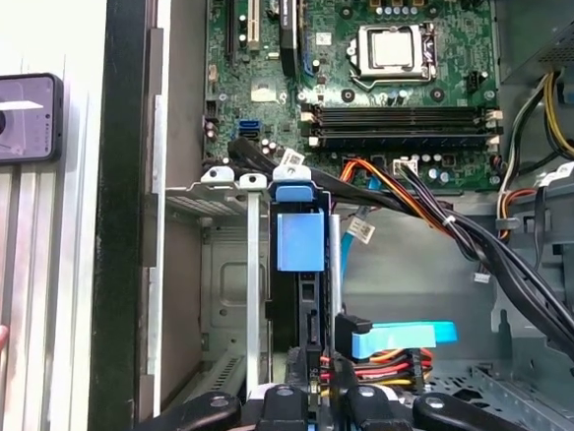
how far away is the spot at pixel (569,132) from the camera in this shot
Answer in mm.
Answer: 324mm
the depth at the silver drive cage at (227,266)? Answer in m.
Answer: 0.330m
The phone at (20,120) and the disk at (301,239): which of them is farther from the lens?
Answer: the phone
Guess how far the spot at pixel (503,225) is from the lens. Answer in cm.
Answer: 28.5cm
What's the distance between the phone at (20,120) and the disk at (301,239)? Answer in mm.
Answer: 304mm
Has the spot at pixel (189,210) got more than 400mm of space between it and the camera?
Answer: no
